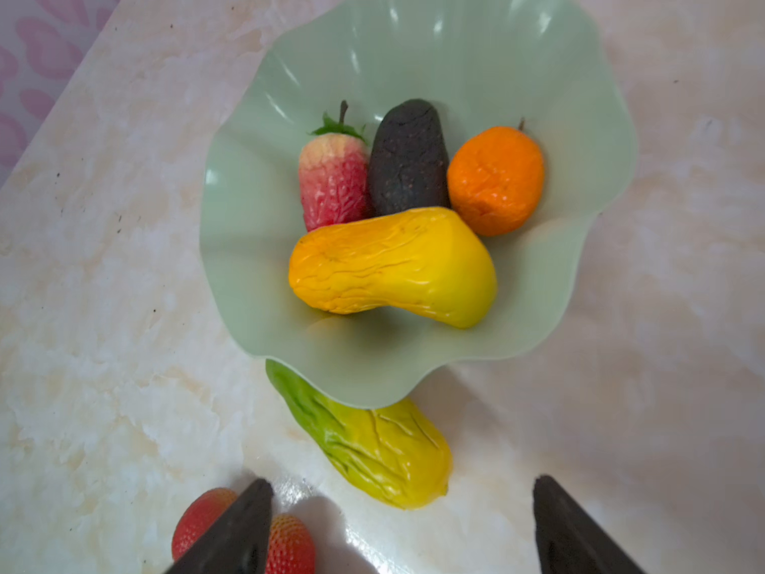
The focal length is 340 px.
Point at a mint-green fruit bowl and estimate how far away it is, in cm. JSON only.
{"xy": [501, 61], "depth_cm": 19.5}
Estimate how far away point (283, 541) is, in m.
0.17
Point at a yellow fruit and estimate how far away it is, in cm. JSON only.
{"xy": [410, 259], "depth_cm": 13.6}
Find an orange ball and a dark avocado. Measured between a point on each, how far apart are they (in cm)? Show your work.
Orange ball: at (494, 177), depth: about 16.5 cm
Dark avocado: at (410, 158), depth: about 18.3 cm
Offset in the image plane: about 4.3 cm
Depth offset = 18.3 - 16.5 = 1.8 cm
Total distance = sqrt(offset in the image plane^2 + depth offset^2) = sqrt(4.3^2 + 1.8^2) = 4.7 cm
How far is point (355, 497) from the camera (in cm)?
19.5
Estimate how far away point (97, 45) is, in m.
0.42
